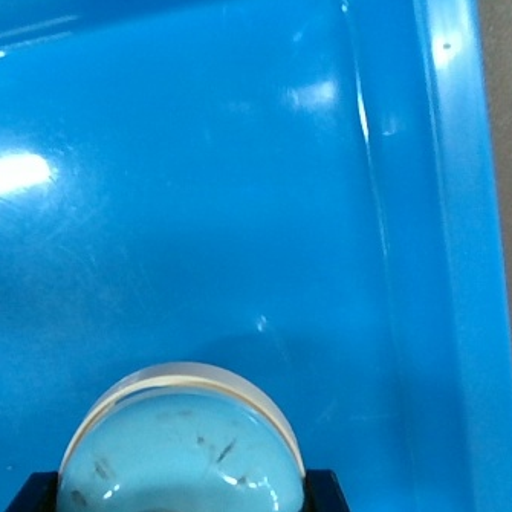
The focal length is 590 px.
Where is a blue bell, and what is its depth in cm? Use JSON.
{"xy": [182, 509], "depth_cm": 11.9}
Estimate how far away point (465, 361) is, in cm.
14.8
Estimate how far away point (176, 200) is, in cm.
17.5
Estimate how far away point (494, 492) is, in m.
0.153
